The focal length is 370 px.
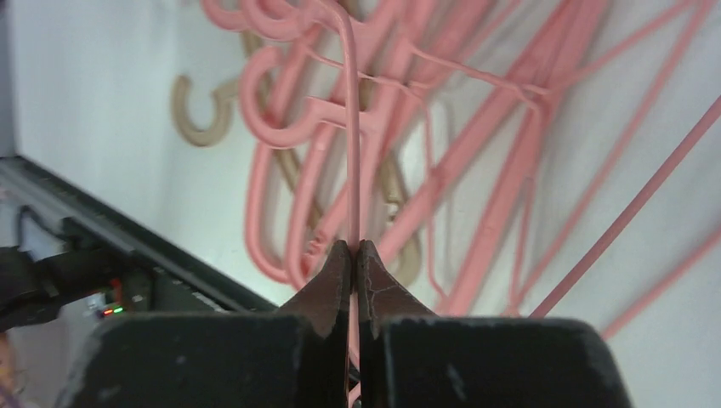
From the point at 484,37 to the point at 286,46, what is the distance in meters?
0.152

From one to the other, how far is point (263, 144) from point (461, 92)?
0.166 m

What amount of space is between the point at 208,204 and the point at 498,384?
1.304 ft

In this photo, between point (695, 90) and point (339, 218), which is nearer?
point (695, 90)

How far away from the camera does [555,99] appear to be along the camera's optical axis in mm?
228

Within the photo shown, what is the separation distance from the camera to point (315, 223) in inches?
12.60

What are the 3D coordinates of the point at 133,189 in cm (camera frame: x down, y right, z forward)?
(-2.0, -27.5, 44.5)

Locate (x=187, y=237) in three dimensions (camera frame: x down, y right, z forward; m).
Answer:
(0.037, -0.194, 0.415)

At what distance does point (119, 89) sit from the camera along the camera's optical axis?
42.1cm

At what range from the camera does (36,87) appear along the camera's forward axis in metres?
0.499

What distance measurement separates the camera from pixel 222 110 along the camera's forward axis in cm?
35.5

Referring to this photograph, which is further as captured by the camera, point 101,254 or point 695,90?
point 101,254

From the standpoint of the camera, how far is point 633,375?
240mm

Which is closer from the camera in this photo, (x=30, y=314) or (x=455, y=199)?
(x=455, y=199)

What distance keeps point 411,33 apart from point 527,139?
105 millimetres

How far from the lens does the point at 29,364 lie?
68.2cm

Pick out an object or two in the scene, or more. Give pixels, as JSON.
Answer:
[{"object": "tangled hangers", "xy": [510, 170]}, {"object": "thin pink wire hanger", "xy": [353, 170]}]

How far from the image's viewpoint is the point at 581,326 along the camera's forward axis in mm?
35
